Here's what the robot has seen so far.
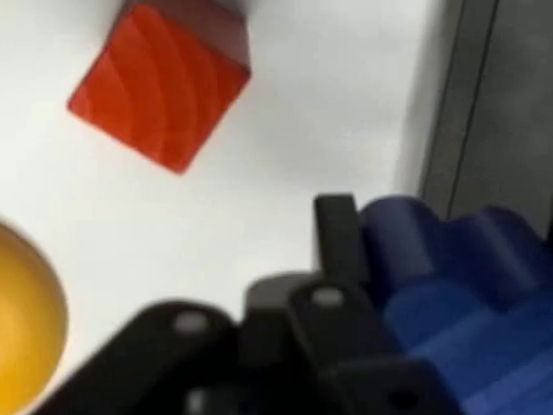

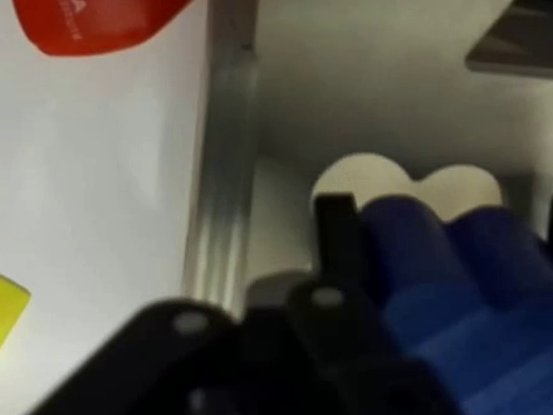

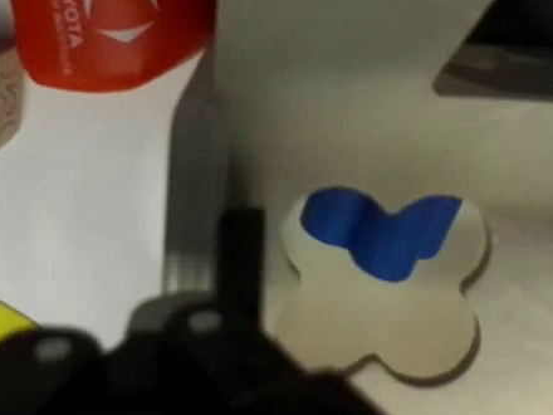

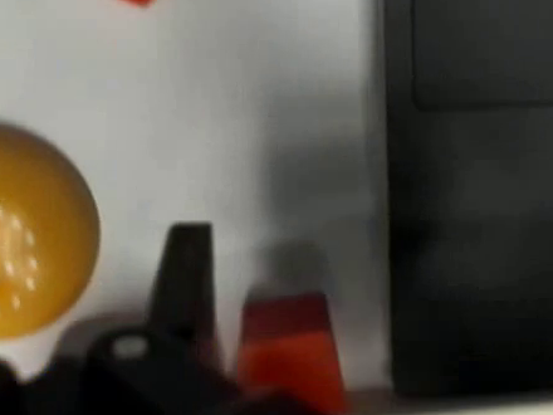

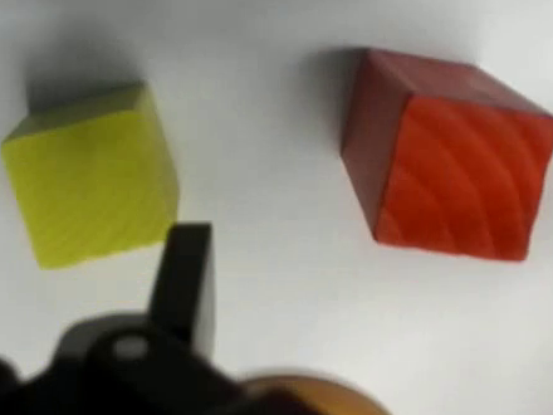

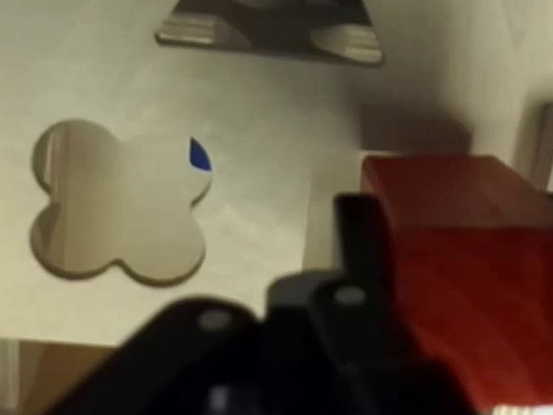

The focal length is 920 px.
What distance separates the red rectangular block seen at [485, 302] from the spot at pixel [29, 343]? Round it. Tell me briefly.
About 6 inches apart.
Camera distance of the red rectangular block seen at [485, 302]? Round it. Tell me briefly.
6 inches from the camera.
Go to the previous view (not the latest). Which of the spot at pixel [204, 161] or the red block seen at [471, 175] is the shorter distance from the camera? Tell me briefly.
The red block seen at [471, 175] is the nearer one.
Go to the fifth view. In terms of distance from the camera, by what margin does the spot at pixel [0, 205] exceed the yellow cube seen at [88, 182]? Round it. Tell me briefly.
The gap is 1 inch.
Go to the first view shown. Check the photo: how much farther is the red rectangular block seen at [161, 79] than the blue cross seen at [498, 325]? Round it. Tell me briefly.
I'd say 2 inches.
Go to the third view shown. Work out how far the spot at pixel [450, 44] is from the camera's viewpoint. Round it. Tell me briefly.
That's 6 inches.
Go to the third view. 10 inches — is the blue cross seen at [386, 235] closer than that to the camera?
Yes
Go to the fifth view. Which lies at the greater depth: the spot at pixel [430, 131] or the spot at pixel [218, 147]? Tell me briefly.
I'd go with the spot at pixel [218, 147].
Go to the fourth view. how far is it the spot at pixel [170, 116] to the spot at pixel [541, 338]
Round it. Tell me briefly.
My estimate is 6 inches.
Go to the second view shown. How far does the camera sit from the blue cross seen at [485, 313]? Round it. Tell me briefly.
About 5 inches.
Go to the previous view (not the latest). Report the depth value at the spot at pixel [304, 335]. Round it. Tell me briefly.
Close to 9 inches.
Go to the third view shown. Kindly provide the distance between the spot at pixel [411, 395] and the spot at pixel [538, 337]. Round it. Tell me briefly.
Roughly 1 inch.
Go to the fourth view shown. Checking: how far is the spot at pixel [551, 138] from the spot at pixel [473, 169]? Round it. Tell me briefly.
Somewhere around 1 inch.
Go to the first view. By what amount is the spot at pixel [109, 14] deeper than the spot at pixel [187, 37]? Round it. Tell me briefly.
Around 2 inches, I think.
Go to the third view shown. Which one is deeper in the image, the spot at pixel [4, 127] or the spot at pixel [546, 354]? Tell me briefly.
The spot at pixel [4, 127] is farther.
